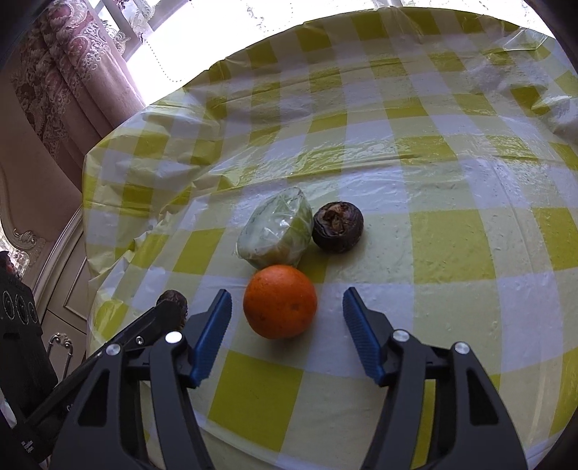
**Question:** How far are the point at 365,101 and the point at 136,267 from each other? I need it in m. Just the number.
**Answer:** 0.405

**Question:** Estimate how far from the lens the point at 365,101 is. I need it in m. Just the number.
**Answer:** 0.273

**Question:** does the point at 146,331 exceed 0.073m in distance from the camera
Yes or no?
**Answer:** Yes

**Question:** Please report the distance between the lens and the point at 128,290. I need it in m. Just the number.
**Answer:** 0.227

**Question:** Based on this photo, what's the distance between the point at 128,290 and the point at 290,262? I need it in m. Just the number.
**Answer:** 0.236

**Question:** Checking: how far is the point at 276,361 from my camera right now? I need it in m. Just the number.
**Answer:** 0.119

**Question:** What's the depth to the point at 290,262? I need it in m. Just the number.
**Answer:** 0.128

